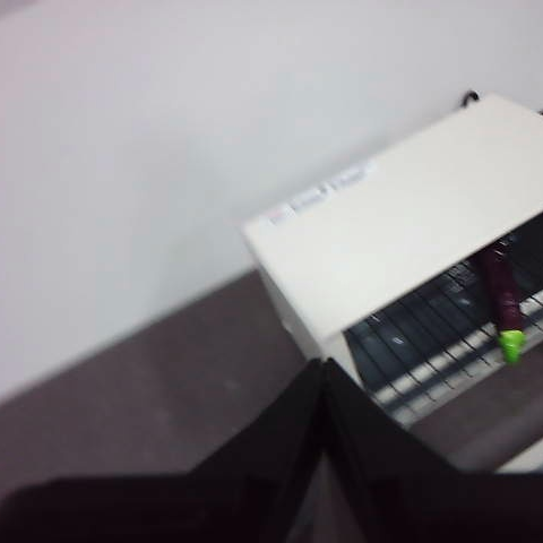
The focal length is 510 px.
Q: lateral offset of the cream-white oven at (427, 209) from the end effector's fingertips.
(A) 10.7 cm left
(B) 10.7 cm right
B
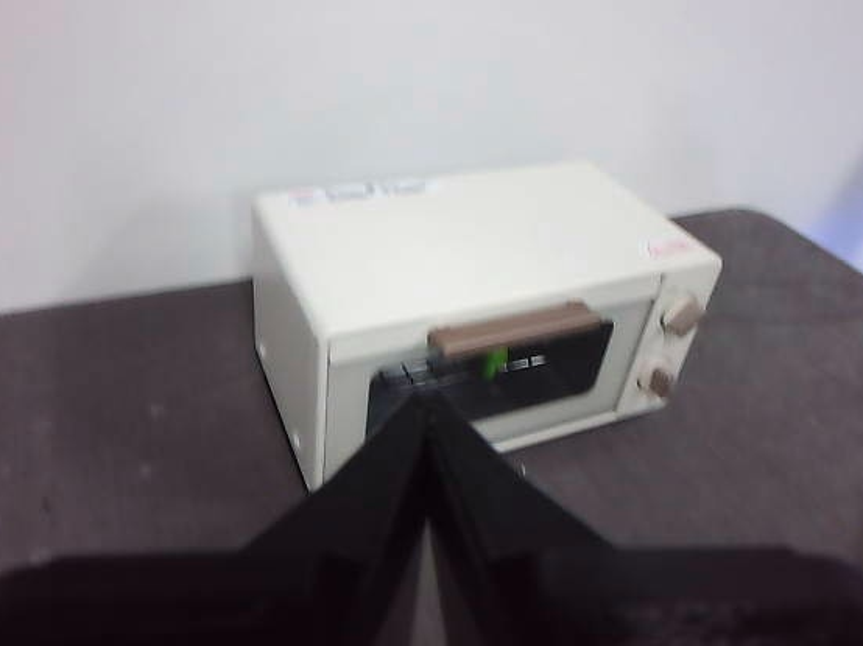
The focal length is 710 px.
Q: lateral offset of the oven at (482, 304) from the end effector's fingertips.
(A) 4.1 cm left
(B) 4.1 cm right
B
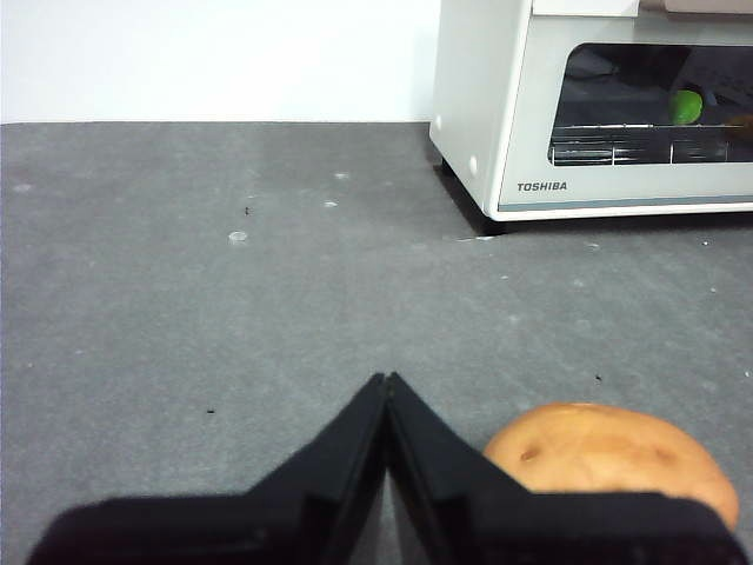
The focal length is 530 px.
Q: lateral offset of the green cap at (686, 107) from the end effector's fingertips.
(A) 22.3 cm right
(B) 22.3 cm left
A
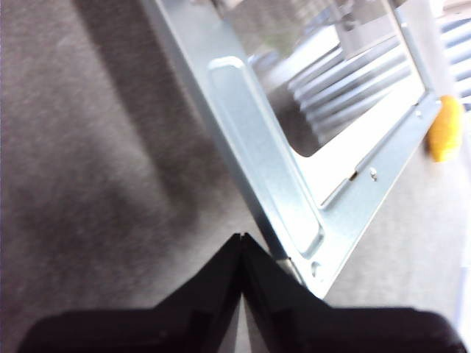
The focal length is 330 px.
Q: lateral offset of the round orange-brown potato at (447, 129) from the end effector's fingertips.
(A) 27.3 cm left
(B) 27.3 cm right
B
